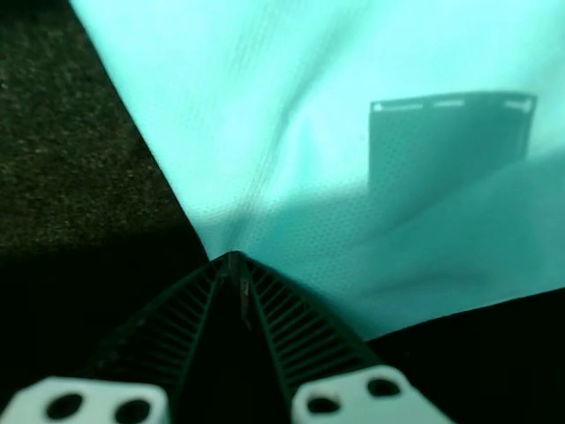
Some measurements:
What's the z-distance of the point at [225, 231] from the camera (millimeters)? 127 mm
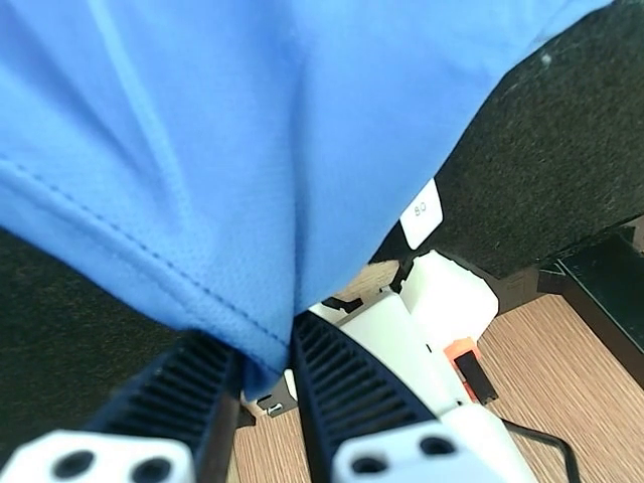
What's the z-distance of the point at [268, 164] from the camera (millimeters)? 118 mm
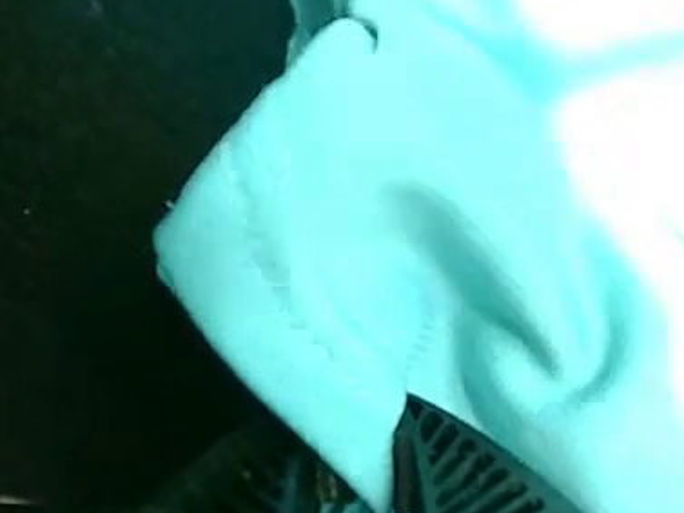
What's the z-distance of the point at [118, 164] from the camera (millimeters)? 148 mm
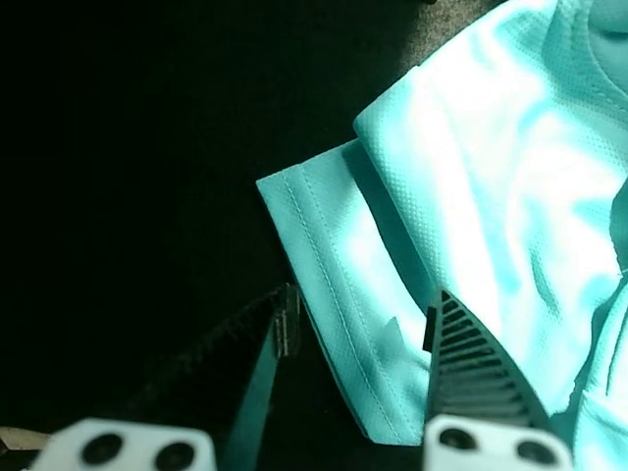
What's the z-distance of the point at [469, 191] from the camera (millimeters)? 163 mm
